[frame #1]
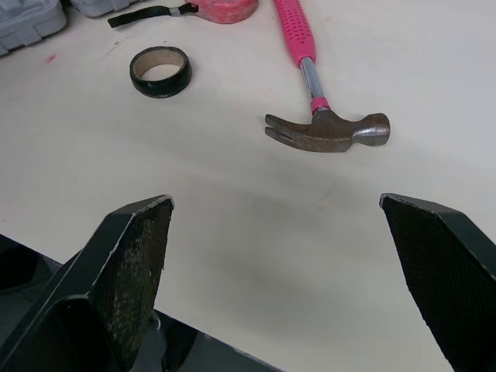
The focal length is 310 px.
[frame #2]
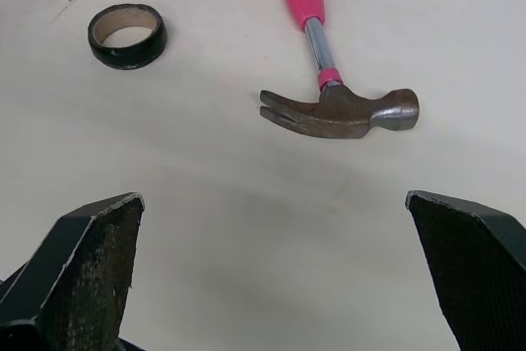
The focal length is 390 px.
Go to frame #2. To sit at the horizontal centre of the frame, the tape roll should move right.
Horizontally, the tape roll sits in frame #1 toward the left.
